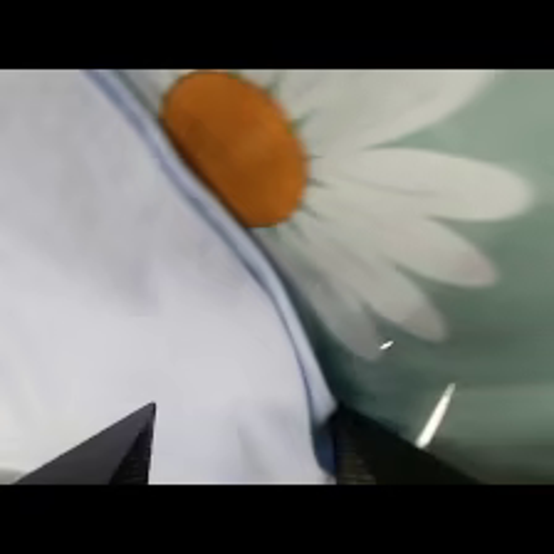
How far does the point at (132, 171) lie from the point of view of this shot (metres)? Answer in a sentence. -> From the look of it, the point at (132, 171) is 0.158 m from the camera.
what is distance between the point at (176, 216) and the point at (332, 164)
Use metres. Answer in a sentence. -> Measured point to point, the point at (176, 216) and the point at (332, 164) are 0.052 m apart.
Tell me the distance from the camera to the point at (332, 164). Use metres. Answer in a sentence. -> The camera is separated from the point at (332, 164) by 0.128 m.
